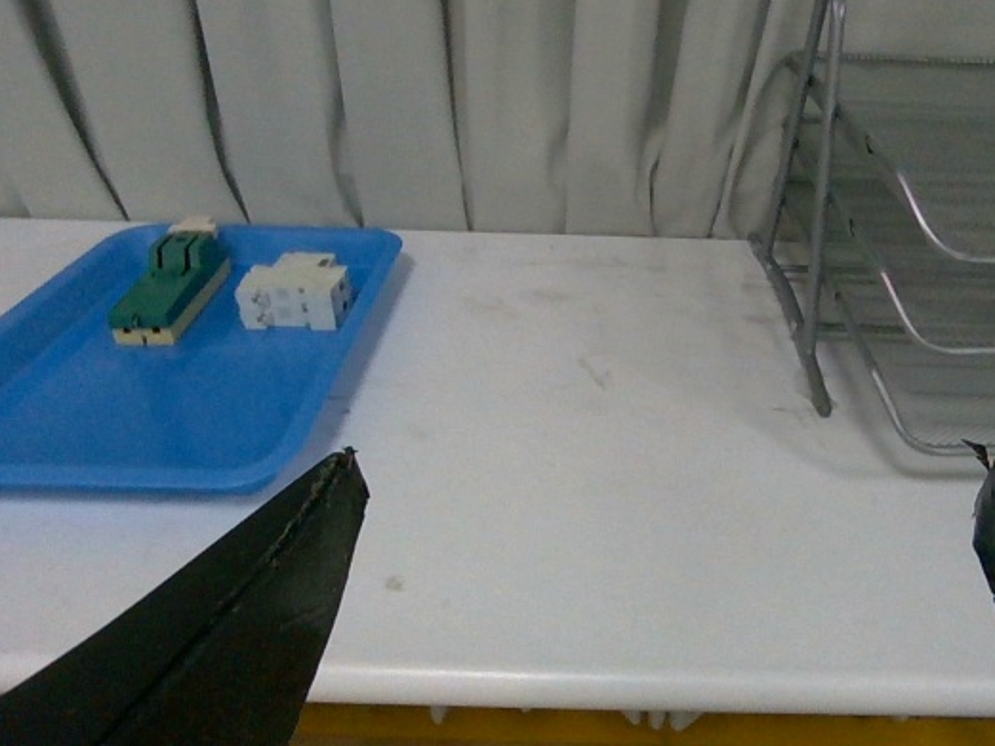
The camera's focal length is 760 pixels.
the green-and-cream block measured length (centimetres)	11.4
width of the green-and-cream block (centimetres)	5.3
